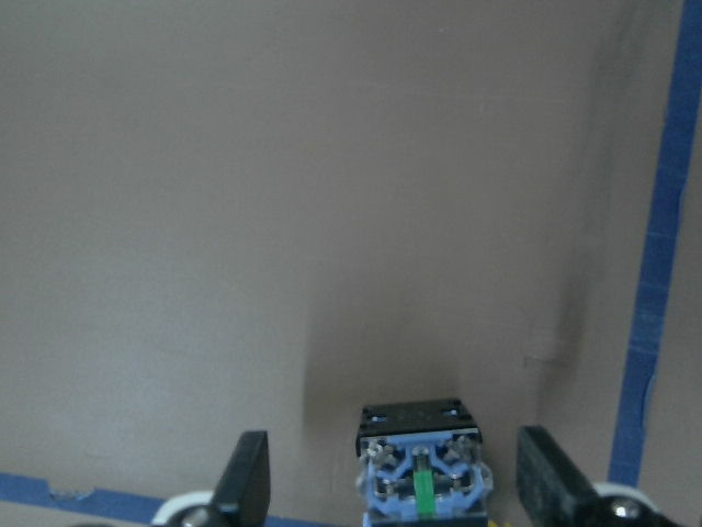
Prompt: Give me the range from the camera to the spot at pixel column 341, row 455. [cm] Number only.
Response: 16.9

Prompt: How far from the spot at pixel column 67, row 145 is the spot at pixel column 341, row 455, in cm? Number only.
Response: 13.7

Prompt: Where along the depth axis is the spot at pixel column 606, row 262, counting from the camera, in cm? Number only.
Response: 16.2

